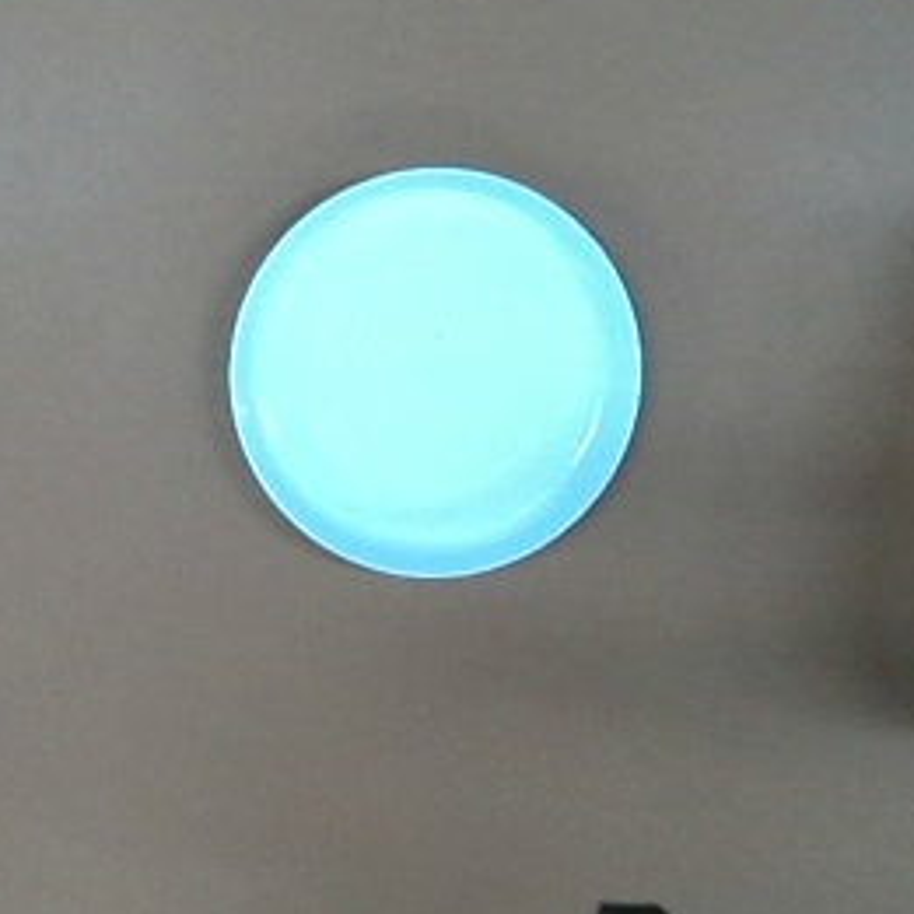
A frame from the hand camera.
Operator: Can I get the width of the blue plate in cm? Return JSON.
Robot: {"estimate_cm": 18.5}
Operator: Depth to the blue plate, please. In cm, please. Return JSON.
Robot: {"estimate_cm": 62.3}
